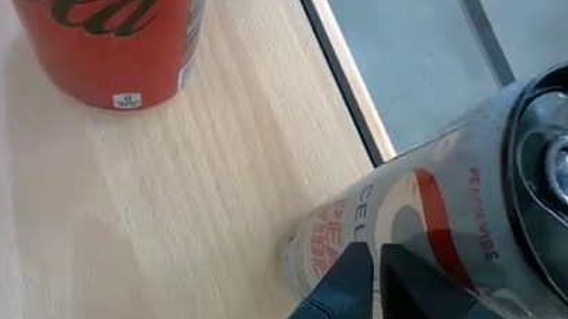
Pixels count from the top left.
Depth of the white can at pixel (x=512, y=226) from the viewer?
7.3 centimeters.
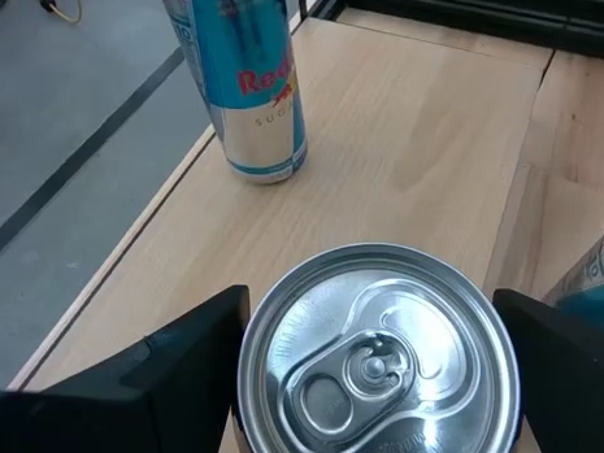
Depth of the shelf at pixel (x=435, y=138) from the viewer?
27.5 centimeters.
